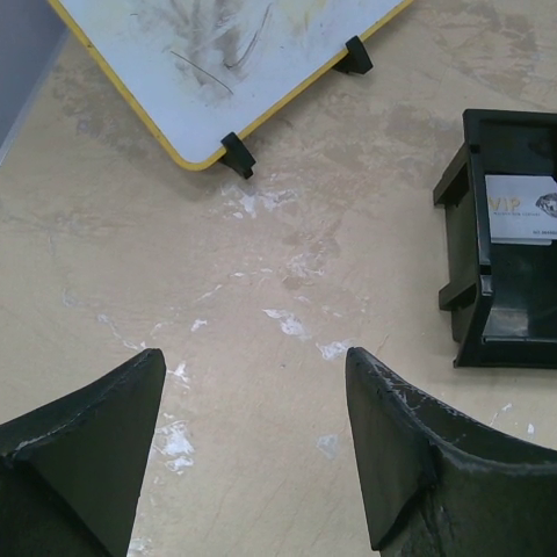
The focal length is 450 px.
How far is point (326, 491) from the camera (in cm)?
32.0
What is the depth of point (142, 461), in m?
0.122
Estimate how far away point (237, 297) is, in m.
0.362
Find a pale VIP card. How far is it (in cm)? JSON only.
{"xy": [526, 215], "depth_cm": 37.2}
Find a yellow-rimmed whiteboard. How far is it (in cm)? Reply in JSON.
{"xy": [204, 69], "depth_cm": 35.6}
